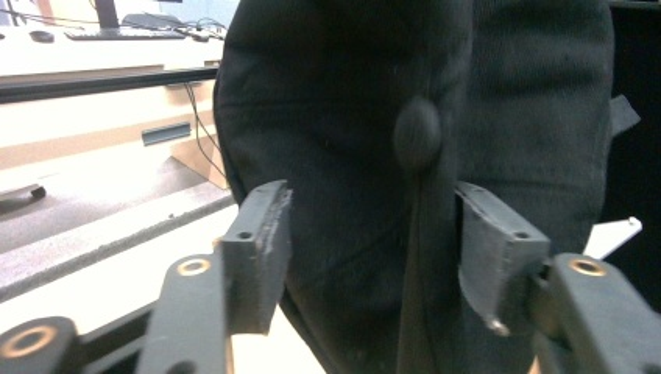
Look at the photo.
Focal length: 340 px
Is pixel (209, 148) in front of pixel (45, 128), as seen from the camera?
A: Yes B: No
B

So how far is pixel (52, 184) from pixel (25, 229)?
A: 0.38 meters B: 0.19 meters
A

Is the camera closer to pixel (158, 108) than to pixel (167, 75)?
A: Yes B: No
B

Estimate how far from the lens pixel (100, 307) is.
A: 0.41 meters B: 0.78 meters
A

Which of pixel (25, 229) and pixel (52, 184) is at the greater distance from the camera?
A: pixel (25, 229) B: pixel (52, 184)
B

